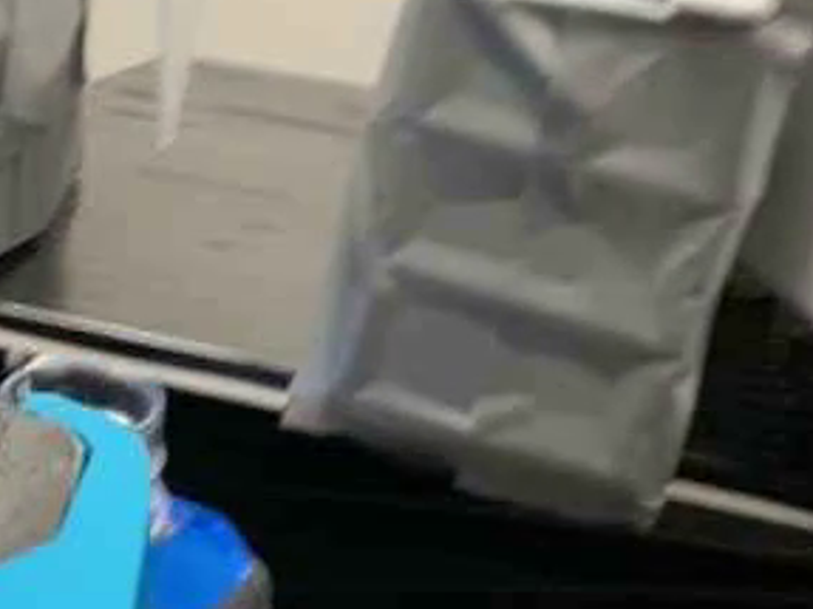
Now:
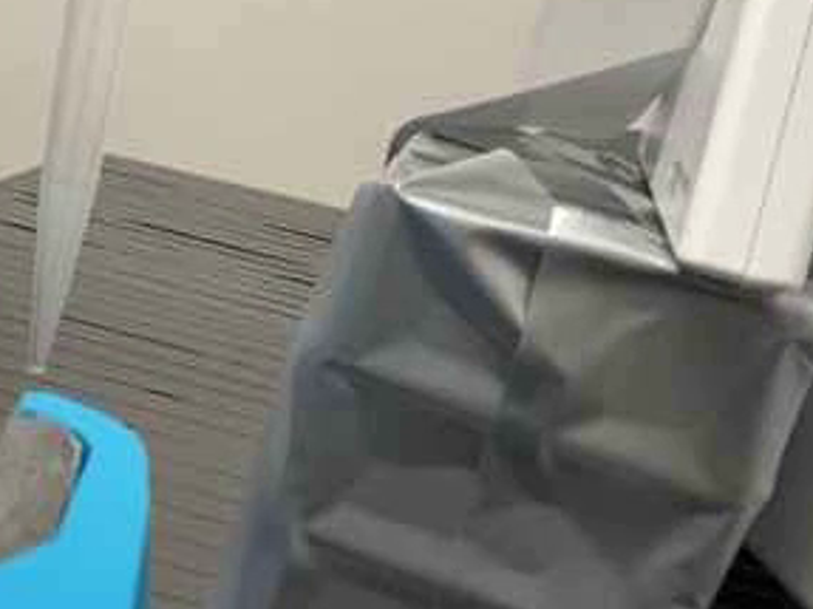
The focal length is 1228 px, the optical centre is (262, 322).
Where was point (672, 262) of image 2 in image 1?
[668, 7]
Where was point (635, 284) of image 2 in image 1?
[641, 32]
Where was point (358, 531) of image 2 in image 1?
[429, 260]
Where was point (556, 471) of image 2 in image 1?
[585, 194]
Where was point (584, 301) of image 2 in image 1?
[600, 49]
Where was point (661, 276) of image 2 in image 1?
[661, 22]
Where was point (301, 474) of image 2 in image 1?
[380, 217]
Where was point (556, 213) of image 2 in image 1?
out of view
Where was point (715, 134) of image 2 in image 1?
out of view
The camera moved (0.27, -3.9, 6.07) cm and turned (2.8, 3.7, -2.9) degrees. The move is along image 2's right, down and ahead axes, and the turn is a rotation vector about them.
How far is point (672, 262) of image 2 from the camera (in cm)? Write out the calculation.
Same point in image 1: (668, 7)
Lens distortion: small
With the camera's turn undone = (668, 7) rotated by (-2.8, -3.7, 2.9) degrees = (591, 94)
Shift in y = 94 - 262 = -168 px
Pixels from centre = 94 - 322 = -228 px
Depth = (focal length * move down - pixels from centre * move ahead) / shift = (1228 * (-3.9) - (-228) * 6.07) / (-168) = (-4789.2 - (-1383.96)) / (-168) = -3405.24 / (-168) = 20.3 cm
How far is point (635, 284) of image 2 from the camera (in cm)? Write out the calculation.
Same point in image 1: (641, 32)
Lens distortion: small
With the camera's turn undone = (641, 32) rotated by (-2.8, -3.7, 2.9) degrees = (565, 116)
Shift in y = 116 - 284 = -168 px
Pixels from centre = 116 - 322 = -206 px
Depth = (focal length * move down - pixels from centre * move ahead) / shift = (1228 * (-3.9) - (-206) * 6.07) / (-168) = (-4789.2 - (-1250.42)) / (-168) = -3538.78 / (-168) = 21.1 cm
